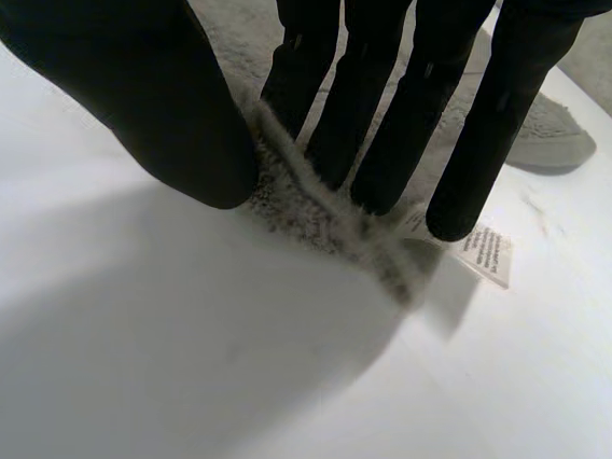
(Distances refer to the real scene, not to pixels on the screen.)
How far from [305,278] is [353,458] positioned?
0.05 m

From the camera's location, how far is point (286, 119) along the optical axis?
13.2 centimetres

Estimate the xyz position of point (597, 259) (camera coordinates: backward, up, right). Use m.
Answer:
(-0.248, -0.018, 0.175)

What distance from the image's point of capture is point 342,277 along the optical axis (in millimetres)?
142

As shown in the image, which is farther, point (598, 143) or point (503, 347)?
point (598, 143)

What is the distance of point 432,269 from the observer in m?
0.17

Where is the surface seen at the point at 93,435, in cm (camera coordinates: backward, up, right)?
(-9.1, -4.4, -4.5)

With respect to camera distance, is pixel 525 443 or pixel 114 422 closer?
pixel 114 422

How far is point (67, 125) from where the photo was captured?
0.13 metres

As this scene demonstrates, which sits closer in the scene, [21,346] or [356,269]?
[21,346]

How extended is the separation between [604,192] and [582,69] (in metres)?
0.28

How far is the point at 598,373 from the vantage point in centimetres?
18.4

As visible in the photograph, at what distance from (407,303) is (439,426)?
4.1cm

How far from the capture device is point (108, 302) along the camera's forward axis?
4.15 inches

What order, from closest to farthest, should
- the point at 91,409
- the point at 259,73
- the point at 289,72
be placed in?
the point at 91,409 < the point at 289,72 < the point at 259,73

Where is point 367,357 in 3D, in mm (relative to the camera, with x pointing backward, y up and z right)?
(-131, -39, 19)

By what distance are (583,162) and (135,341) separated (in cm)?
35.4

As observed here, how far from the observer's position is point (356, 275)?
0.14 m

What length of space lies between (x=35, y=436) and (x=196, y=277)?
0.05 meters

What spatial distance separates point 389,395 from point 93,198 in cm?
10.3

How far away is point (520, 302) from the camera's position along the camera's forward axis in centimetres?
18.6

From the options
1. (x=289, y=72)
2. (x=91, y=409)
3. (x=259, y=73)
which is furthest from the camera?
(x=259, y=73)

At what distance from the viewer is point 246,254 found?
0.13 m
